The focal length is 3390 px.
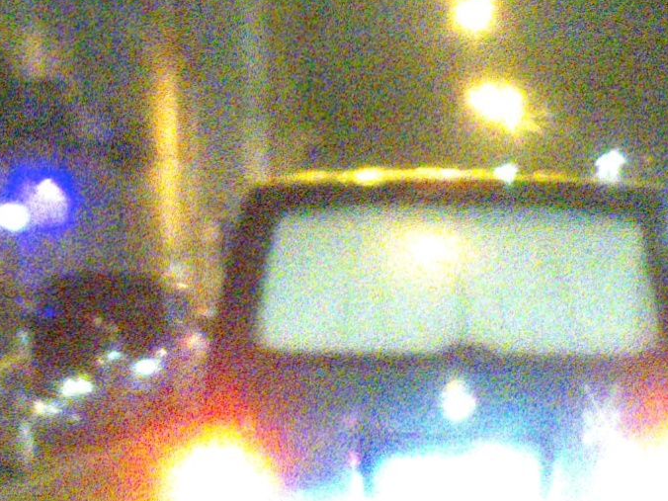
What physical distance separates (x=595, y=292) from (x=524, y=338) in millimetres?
276

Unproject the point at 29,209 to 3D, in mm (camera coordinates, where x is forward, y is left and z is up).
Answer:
(54605, 4858, 646)

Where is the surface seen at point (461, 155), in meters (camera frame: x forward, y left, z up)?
(10.96, -0.41, 0.30)

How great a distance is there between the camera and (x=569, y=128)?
10.9 metres

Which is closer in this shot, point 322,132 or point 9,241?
point 322,132

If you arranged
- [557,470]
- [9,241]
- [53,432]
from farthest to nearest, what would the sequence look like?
[9,241] > [53,432] > [557,470]

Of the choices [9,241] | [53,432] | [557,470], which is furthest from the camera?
[9,241]

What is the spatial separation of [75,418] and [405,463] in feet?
83.4

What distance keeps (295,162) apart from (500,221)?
27.4 inches

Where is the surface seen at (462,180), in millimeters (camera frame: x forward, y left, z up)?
(11112, -423, 229)

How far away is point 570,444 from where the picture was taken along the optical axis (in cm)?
1095

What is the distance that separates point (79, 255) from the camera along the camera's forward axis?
62.9 metres

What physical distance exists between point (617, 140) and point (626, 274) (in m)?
0.45

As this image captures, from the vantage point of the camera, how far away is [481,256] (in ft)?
36.4

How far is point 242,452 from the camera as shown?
11164 millimetres

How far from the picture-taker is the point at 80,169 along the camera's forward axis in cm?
6614

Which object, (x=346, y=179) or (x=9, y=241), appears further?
(x=9, y=241)

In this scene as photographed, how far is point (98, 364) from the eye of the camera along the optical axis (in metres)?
36.4

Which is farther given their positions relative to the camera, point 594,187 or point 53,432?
point 53,432

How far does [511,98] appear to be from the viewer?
11.0 metres

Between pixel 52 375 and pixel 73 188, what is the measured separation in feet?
87.4

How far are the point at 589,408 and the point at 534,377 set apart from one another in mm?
204

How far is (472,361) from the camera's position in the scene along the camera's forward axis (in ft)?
35.9
